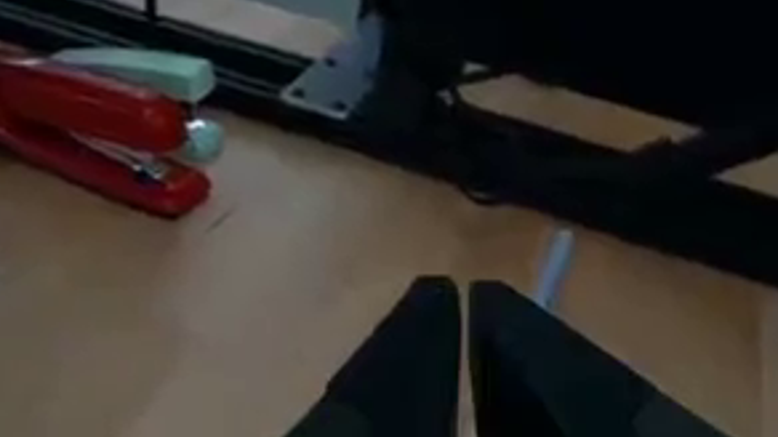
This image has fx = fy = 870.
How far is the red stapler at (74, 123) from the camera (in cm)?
52.5
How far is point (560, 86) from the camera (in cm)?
69.6
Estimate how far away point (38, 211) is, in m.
0.487
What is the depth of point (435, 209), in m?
0.540
